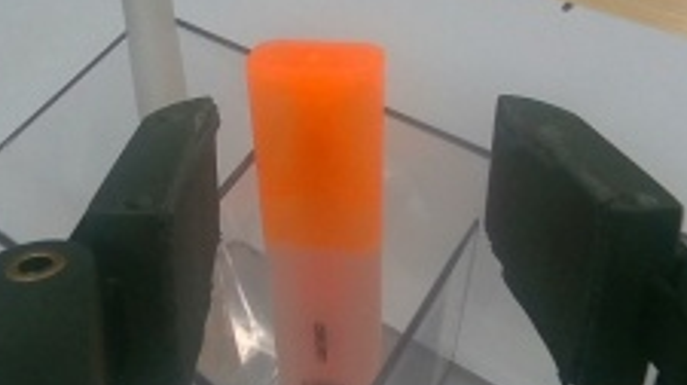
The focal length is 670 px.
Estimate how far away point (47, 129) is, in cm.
13.9
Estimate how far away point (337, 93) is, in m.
0.12
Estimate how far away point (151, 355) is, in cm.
8.0
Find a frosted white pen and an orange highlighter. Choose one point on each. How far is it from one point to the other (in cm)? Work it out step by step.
Frosted white pen: pixel (148, 1), depth ≈ 14.0 cm
Orange highlighter: pixel (319, 233), depth ≈ 13.3 cm
Difference in the image plane ≈ 6.0 cm
Depth difference = 14.0 - 13.3 = 0.7 cm
Straight-line distance = √(difference in the image plane² + depth difference²) = √(6.0² + 0.7²) = 6.0 cm
